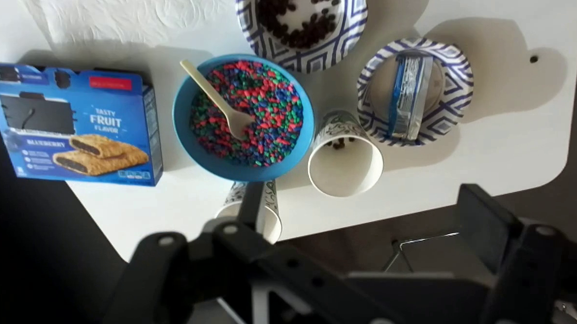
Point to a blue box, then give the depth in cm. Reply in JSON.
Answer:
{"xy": [75, 124], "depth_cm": 47.2}

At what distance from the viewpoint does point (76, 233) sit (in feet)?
3.200

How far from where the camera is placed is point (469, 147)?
52.9 centimetres

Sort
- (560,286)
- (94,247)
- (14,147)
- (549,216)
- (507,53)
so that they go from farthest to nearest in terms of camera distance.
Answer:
(549,216) > (94,247) > (14,147) > (507,53) > (560,286)

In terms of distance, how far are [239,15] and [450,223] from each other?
4.909 feet

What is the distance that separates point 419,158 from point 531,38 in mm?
207

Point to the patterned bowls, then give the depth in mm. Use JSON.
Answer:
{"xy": [381, 125], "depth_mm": 491}

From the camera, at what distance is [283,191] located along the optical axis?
1.889 feet

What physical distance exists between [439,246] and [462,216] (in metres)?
1.634

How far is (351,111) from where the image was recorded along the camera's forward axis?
498 mm

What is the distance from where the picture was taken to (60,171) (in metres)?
0.511

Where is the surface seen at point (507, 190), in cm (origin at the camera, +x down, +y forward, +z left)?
(4.6, 56.8, -35.1)

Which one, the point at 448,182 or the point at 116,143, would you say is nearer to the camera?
the point at 116,143

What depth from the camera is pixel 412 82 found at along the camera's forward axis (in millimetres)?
453

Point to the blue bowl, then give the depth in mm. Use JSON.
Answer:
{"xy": [243, 171], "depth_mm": 495}

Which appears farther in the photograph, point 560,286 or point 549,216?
point 549,216

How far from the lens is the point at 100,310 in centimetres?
114.7

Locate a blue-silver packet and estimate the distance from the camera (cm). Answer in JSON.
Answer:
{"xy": [411, 98], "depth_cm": 45.7}

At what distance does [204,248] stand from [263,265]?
3.1 centimetres

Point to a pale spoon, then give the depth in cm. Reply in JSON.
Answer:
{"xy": [216, 96], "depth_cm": 43.3}

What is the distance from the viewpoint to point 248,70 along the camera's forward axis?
1.435 feet

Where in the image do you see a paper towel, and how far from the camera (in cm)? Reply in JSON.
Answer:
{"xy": [124, 12], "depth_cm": 43.9}

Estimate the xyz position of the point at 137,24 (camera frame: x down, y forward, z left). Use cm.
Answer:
(-17.2, 44.6, 18.9)
